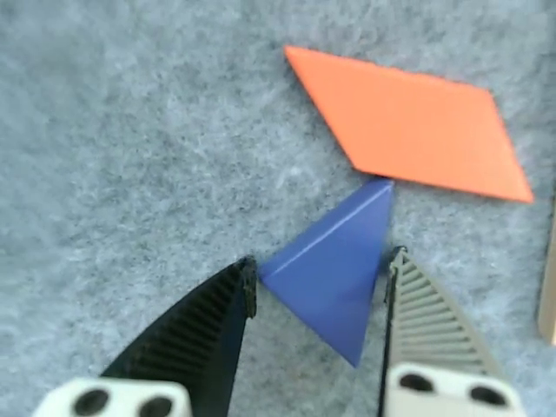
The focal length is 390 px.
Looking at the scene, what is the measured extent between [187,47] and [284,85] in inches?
1.01

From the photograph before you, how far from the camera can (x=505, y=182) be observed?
0.337 feet

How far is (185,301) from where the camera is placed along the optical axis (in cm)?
10.1

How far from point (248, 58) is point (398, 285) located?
0.228 ft

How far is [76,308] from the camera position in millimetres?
132

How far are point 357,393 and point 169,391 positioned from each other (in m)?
0.096

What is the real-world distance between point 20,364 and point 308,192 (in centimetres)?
12.5

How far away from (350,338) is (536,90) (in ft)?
0.286

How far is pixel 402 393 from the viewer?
0.071 metres

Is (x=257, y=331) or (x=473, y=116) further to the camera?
(x=257, y=331)

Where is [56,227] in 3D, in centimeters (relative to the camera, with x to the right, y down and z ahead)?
(-6.7, 0.6, 11.9)

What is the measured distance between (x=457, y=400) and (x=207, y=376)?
4.8 cm

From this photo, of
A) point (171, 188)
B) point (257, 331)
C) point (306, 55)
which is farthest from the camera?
point (257, 331)

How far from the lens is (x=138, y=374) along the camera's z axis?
0.079m

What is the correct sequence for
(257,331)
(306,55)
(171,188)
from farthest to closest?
(257,331) > (171,188) > (306,55)

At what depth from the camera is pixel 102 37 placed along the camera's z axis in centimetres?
9.6

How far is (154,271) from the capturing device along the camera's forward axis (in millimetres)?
125

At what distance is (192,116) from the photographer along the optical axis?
4.09 inches

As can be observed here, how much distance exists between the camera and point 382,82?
0.094m

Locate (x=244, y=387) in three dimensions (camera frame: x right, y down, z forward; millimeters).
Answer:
(-12, 67, 146)

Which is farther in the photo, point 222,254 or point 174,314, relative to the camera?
point 222,254

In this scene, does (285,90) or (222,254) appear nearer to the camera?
(285,90)

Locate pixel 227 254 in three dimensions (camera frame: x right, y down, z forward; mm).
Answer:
(-16, 14, 122)
